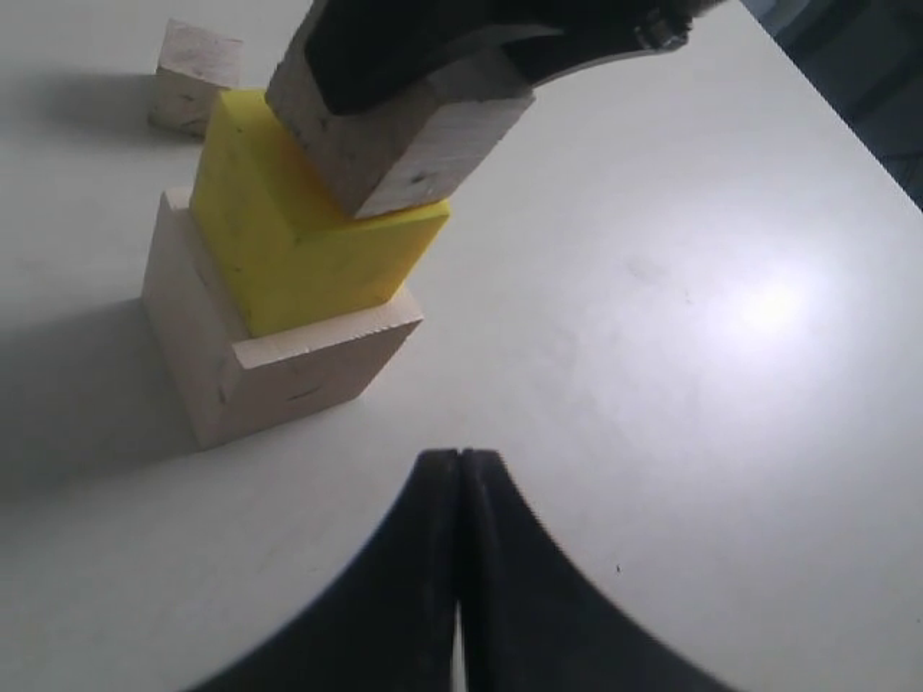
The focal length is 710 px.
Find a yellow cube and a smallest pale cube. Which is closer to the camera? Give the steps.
Yellow cube: at (299, 263), depth ~ 22.2 cm
Smallest pale cube: at (199, 61), depth ~ 36.4 cm
Comparison: 22.2 < 36.4
Closer: yellow cube
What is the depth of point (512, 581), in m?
0.08
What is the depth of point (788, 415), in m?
0.50
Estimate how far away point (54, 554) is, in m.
0.27
